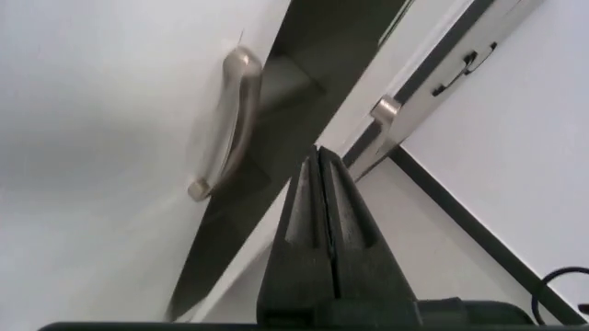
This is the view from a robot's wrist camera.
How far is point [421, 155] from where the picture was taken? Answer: 124 centimetres
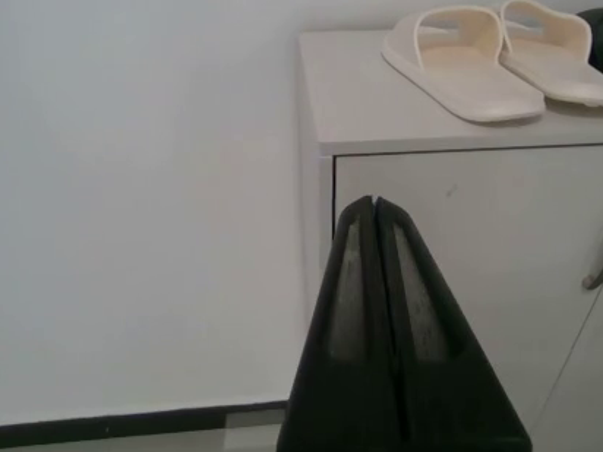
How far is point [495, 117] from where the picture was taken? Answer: 35 centimetres
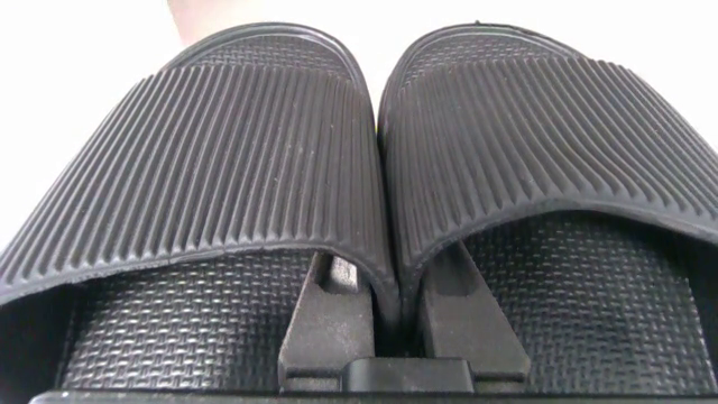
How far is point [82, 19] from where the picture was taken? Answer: 23 centimetres
